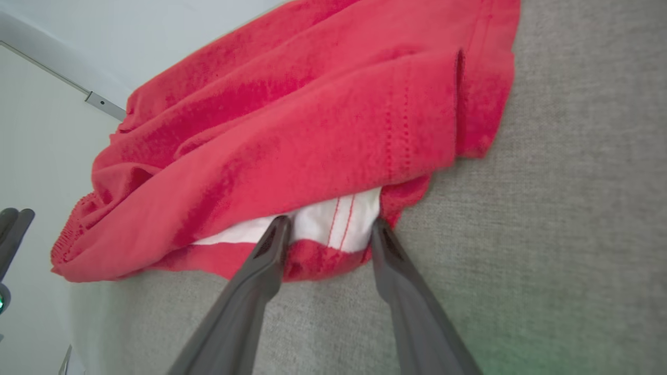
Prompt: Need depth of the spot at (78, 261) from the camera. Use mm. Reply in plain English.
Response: The camera is 178 mm from the spot at (78, 261).

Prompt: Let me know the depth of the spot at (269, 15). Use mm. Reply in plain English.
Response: Close to 170 mm.

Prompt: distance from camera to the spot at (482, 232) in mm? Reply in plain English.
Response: Approximately 91 mm.

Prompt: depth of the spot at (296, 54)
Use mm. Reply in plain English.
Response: Close to 144 mm.

